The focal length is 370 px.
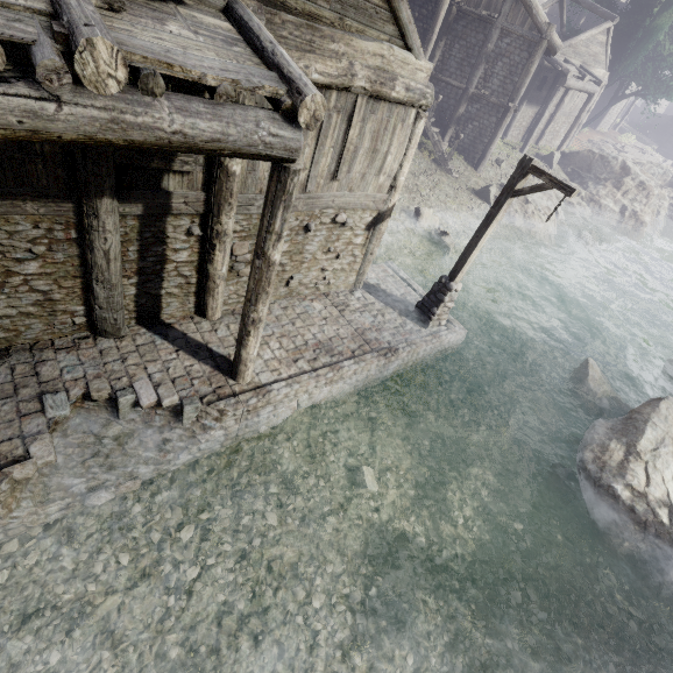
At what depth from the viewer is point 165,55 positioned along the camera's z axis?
12.1 ft

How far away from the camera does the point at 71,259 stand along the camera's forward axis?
6.24m

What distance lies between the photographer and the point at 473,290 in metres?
15.4

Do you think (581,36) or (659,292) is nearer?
(659,292)

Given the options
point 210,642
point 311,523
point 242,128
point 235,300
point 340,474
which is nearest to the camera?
point 242,128

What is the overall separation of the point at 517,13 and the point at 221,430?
2351 cm

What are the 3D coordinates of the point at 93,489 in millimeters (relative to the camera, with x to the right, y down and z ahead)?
(-4276, 2694, 6473)

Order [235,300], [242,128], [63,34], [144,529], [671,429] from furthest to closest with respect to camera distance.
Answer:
1. [671,429]
2. [235,300]
3. [144,529]
4. [242,128]
5. [63,34]

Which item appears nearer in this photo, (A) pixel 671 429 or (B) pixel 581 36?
(A) pixel 671 429

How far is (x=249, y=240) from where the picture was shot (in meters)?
8.24

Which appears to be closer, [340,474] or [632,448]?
[340,474]

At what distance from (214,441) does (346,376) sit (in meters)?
3.33

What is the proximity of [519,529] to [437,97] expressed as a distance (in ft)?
64.8

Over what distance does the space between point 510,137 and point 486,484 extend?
95.2 ft

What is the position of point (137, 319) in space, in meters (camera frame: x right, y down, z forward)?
(-4.29, -0.37, 7.94)

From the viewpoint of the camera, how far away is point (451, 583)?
7.40m

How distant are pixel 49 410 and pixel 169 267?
328 centimetres

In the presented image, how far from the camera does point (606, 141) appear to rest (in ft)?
133

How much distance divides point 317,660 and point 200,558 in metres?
2.48

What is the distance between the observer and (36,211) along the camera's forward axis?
215 inches

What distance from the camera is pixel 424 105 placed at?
27.6 feet

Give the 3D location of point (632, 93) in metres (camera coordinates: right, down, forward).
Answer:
(26.07, -21.39, 33.33)

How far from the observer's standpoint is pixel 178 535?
21.5 feet
